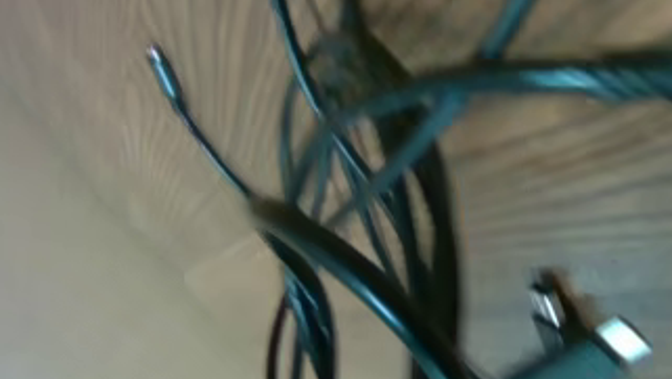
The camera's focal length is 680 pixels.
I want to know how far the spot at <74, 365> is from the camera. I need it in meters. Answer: 0.864 m
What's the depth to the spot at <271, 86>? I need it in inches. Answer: 11.4 in
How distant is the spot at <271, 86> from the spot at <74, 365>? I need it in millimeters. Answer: 690 mm
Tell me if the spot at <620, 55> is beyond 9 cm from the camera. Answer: Yes
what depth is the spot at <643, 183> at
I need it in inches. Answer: 6.2 in
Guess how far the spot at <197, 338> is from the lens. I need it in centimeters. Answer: 91.4 cm
